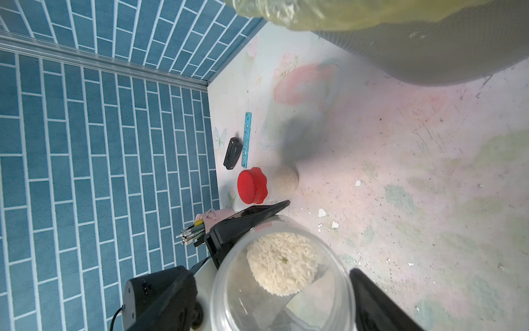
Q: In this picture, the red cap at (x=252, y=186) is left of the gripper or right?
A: Left
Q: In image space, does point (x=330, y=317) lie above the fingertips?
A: No
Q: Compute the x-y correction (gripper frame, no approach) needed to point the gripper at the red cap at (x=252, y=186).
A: 31 mm left; 96 mm down
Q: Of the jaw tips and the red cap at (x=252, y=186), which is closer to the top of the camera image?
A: The red cap at (x=252, y=186)
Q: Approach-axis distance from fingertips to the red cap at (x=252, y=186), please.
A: Approximately 247 mm
